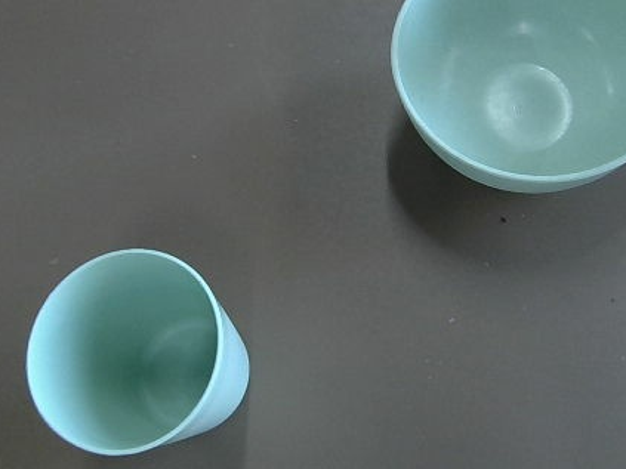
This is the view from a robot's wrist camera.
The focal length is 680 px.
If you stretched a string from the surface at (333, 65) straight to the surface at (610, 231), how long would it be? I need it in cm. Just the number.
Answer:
17.5
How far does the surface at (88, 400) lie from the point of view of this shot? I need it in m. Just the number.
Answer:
0.297
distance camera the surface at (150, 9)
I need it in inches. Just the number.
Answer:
16.5
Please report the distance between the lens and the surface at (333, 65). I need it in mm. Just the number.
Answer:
387
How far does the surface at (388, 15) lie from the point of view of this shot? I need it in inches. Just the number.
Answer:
15.5
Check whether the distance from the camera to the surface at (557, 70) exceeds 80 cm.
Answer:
nope
